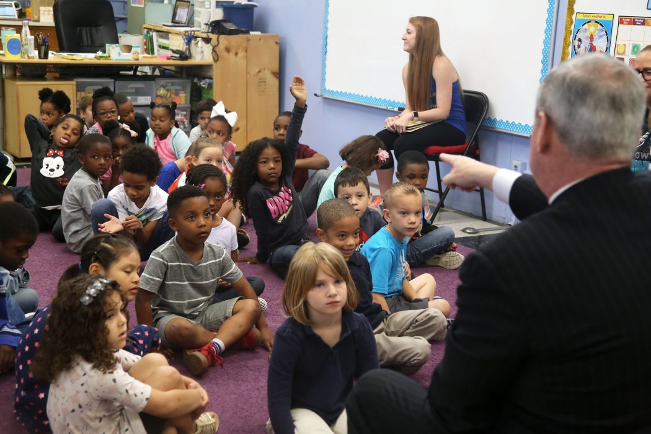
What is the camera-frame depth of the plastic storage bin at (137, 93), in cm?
616.8
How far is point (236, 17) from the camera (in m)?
6.38
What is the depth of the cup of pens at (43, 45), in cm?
575.0
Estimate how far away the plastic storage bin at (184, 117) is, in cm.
636.7
